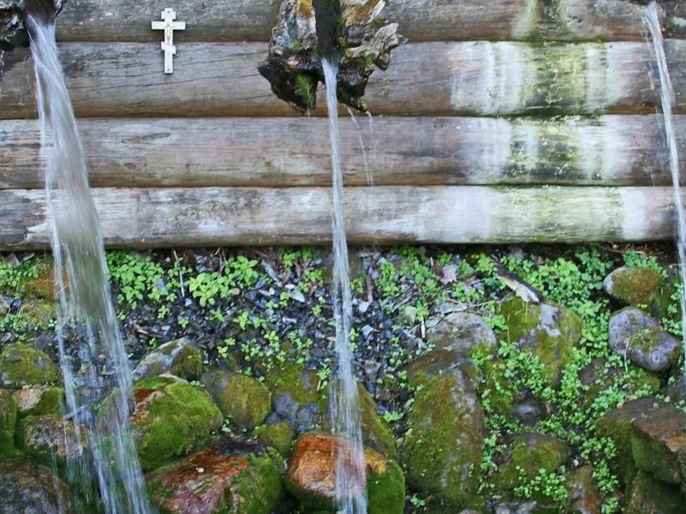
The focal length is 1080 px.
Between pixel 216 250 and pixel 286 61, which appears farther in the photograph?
pixel 216 250

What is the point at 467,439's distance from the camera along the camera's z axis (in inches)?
226

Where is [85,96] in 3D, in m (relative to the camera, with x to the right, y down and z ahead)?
(-1.55, -0.97, 6.46)

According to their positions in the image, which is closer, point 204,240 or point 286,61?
point 286,61

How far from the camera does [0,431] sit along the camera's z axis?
209 inches

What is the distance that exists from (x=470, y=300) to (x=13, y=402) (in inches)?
107

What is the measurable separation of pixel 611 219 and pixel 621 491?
71.2 inches

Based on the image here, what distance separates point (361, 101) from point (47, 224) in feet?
6.55

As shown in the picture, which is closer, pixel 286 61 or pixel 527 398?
pixel 286 61

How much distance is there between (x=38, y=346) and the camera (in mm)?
5956

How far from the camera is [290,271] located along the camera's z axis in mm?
6606

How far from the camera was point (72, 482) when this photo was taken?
5.32 m

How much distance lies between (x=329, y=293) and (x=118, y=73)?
183 centimetres

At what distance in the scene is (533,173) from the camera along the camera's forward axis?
22.0 ft

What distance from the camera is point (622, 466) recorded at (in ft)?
19.0

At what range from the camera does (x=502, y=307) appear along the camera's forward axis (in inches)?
255

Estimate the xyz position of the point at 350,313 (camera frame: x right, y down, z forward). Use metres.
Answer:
(0.04, 0.33, 6.40)

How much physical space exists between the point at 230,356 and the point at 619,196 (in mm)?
2638

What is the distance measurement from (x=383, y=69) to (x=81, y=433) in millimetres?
2683

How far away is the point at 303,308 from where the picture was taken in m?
6.42

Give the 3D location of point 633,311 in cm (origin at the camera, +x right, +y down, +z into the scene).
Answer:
(174, 32, 652)
